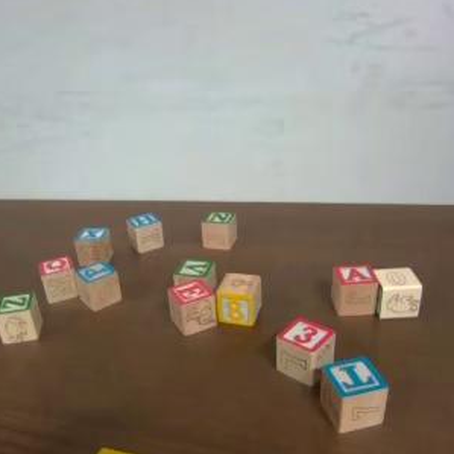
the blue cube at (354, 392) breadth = 4.3 cm
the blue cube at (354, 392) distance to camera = 28.9 cm
